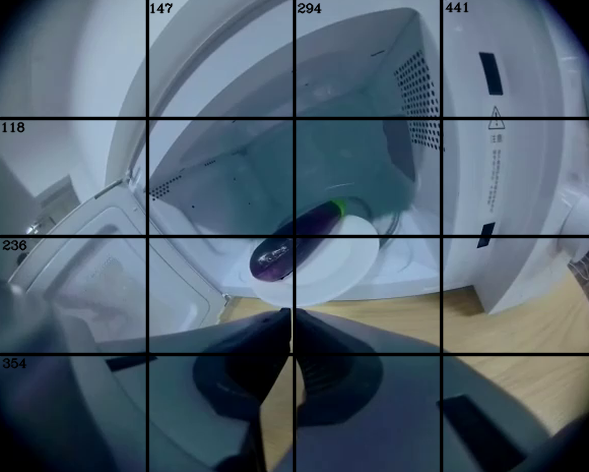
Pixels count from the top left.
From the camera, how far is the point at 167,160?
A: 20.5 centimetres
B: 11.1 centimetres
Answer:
B
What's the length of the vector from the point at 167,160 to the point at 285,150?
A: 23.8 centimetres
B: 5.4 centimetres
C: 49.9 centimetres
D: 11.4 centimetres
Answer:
A
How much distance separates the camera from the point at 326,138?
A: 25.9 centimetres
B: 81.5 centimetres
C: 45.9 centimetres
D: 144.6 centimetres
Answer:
A
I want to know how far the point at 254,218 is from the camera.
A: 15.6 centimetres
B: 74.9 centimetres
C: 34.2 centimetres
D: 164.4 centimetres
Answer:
C
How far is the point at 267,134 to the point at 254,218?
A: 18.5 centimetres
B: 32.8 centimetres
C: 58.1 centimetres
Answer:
A
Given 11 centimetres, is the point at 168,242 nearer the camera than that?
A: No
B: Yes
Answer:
A
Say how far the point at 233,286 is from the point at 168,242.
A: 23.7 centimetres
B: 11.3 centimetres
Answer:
B
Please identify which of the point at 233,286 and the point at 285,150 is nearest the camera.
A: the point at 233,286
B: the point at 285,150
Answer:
A
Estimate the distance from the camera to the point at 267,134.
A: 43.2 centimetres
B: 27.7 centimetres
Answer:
B
